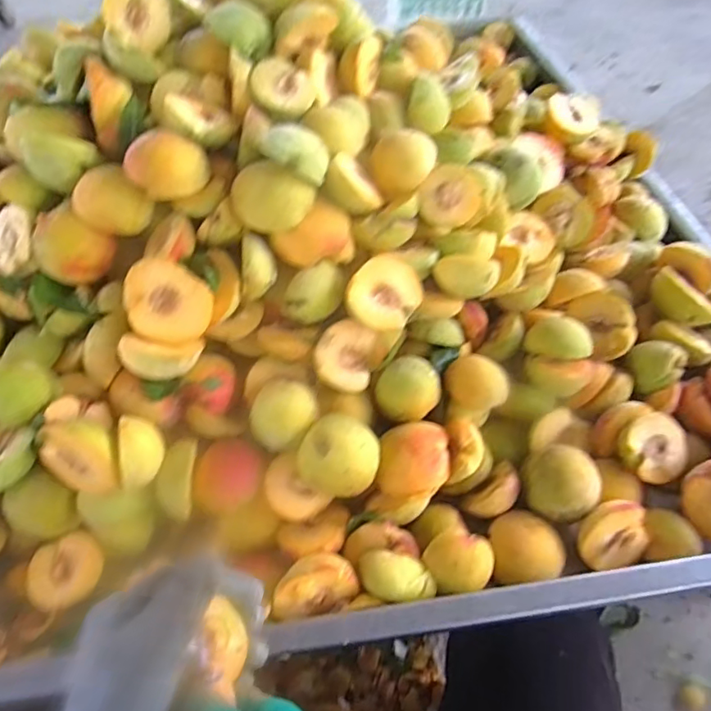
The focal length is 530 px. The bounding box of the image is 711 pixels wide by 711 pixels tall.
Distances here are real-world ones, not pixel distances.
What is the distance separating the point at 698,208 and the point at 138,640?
1.582 m

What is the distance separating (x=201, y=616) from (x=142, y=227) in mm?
333

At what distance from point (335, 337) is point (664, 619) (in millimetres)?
716

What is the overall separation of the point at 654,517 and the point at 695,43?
2137 mm

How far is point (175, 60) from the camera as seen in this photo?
0.510 meters

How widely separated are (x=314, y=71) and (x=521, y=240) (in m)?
0.266

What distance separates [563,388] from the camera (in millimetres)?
505

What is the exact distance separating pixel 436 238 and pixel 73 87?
0.362m

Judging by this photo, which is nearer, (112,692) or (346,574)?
(112,692)

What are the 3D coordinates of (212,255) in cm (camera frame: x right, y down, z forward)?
(-12.6, -8.8, 46.8)

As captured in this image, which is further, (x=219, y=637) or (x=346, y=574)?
(x=346, y=574)

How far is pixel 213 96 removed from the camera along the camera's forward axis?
1.604 feet

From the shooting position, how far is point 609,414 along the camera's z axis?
1.645 feet

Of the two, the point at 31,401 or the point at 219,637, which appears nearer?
the point at 219,637

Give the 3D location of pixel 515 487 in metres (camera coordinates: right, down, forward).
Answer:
(0.140, 0.116, 0.465)

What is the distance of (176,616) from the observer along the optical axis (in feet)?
0.989

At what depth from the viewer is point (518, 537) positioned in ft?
1.479

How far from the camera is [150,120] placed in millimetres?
494

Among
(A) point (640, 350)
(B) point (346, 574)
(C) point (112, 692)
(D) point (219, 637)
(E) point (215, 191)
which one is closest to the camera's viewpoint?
(C) point (112, 692)

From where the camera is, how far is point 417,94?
0.522 m

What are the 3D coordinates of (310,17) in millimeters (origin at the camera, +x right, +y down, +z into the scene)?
(-42, -314, 495)

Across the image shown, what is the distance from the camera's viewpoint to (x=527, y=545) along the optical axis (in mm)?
447

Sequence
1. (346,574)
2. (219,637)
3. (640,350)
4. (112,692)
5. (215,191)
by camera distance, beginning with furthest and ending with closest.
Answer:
(640,350)
(215,191)
(346,574)
(219,637)
(112,692)
